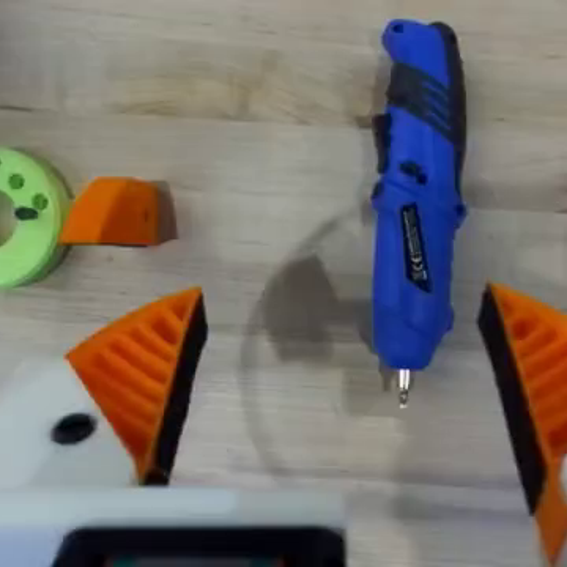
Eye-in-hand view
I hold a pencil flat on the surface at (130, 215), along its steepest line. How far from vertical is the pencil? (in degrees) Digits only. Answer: 2
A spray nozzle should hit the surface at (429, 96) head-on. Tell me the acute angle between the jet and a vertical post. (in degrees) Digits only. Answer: 2
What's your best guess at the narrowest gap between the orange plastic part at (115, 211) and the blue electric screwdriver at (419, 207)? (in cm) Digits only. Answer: 13.1
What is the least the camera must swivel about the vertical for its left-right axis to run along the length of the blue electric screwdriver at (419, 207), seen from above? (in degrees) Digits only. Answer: 90
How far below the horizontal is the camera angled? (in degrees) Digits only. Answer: 83
